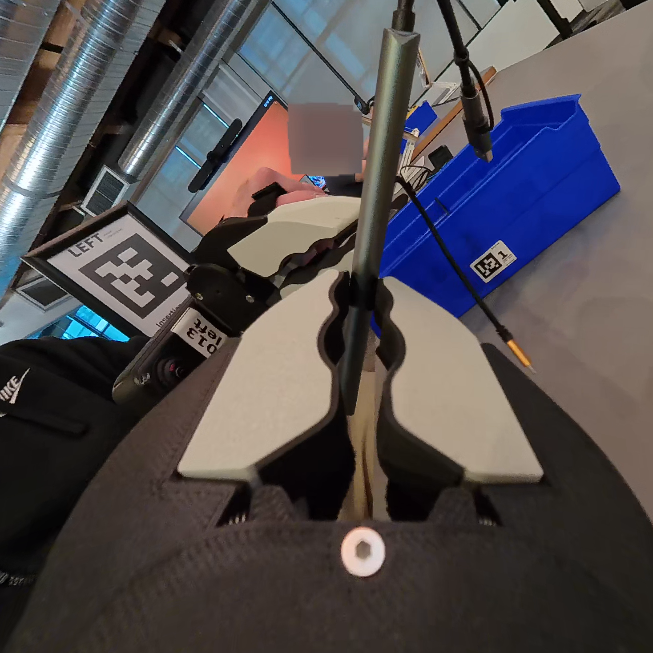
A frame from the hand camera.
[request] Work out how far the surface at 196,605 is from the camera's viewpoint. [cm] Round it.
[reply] 5 cm
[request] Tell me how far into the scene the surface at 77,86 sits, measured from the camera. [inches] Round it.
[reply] 114 in
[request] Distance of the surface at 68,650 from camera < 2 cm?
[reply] No
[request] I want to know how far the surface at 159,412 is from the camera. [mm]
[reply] 79 mm
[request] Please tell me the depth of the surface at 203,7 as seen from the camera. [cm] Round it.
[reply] 383 cm
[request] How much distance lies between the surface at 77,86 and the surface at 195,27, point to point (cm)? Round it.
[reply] 184 cm
